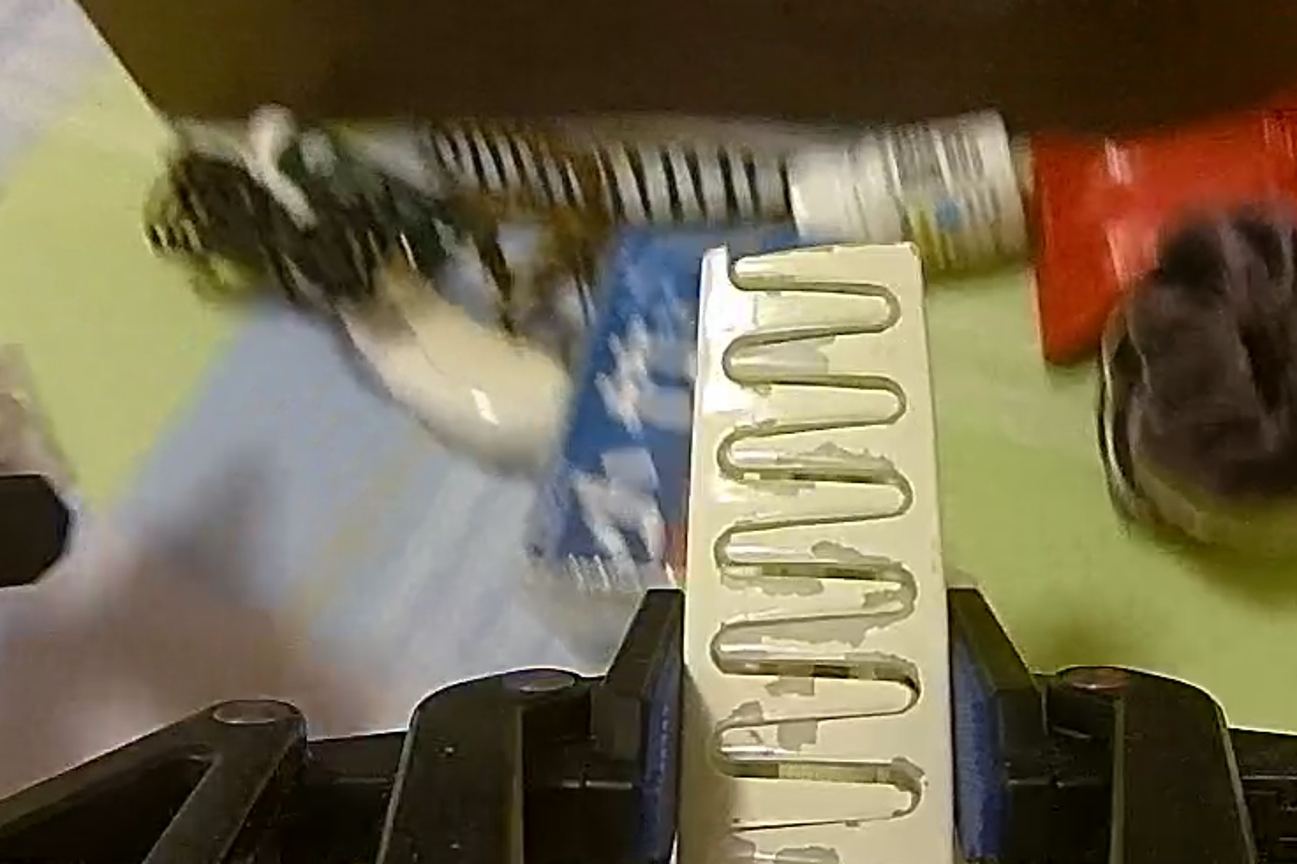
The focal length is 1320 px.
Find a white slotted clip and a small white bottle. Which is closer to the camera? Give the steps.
White slotted clip: at (811, 648), depth ≈ 11.7 cm
Small white bottle: at (938, 187), depth ≈ 27.1 cm
Compare the depths: 11.7 < 27.1
Closer to the camera: white slotted clip
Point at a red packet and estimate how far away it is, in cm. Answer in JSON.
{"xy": [1104, 203], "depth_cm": 25.7}
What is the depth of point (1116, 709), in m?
0.09
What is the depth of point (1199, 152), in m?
0.26
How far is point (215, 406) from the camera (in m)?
0.30
